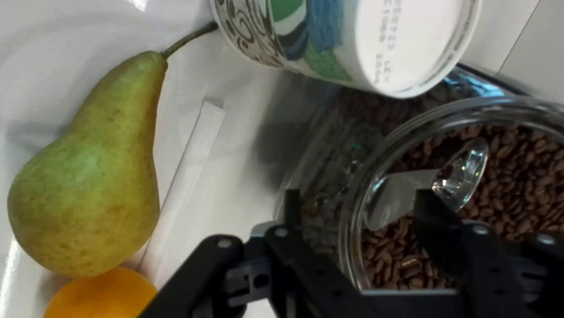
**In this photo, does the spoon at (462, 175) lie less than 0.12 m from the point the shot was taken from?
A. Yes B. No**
B. No

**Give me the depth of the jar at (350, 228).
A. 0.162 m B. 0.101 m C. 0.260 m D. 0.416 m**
A. 0.162 m

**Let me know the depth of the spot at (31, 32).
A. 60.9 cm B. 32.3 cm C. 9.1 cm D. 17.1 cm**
D. 17.1 cm

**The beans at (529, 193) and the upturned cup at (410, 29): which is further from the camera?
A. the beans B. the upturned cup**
A. the beans

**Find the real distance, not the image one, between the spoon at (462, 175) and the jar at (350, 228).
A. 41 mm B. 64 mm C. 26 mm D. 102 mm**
D. 102 mm

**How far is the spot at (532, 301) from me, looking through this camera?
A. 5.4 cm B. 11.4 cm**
B. 11.4 cm

